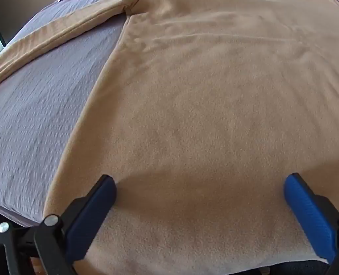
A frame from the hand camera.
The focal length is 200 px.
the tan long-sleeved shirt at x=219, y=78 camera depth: 0.152 metres.
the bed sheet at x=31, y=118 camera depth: 0.162 metres.
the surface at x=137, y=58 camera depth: 0.177 metres.
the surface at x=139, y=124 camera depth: 0.138 metres.
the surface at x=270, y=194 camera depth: 0.100 metres.
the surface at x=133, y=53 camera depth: 0.181 metres.
